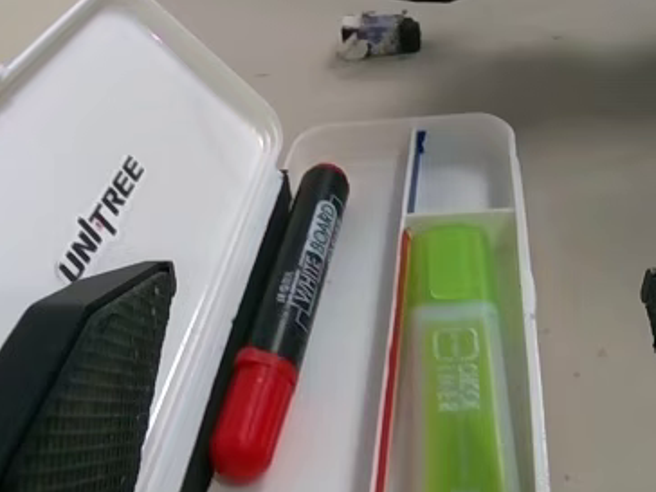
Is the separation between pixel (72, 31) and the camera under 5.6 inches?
No
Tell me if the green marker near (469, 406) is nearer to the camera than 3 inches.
No
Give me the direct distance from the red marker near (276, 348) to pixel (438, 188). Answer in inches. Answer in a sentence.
That's roughly 3.9 inches.
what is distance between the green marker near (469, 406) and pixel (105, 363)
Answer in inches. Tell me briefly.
Close to 4.9 inches.
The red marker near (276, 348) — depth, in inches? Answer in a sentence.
It's roughly 7.8 inches from the lens.
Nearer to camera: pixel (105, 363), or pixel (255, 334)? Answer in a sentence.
Pretty sure it's pixel (105, 363).
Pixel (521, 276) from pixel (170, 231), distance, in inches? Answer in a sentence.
That's roughly 4.1 inches.
